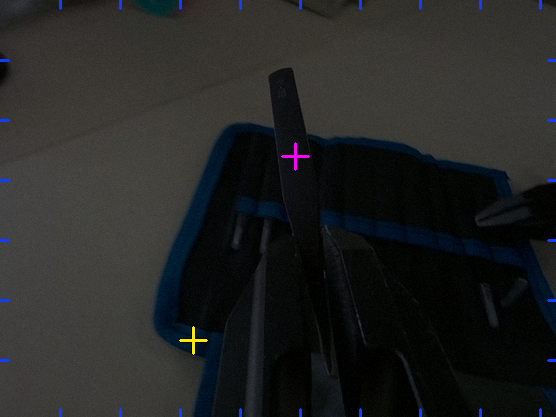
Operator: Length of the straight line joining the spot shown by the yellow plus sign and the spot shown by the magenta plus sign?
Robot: 9.8 cm
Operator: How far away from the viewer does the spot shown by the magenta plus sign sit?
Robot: 10.6 cm
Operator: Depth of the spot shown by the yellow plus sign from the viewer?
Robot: 15.2 cm
